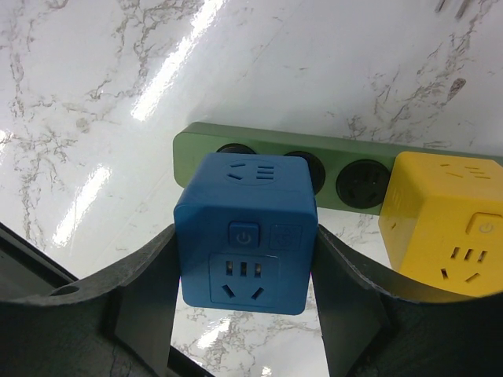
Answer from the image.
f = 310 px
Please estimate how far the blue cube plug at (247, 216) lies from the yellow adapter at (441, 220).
about 9.7cm

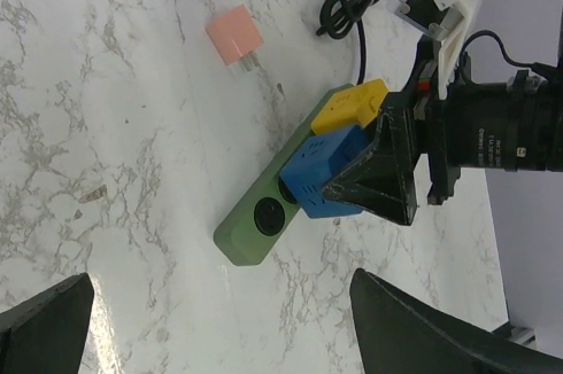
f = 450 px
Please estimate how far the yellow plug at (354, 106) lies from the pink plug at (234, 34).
about 13.2cm

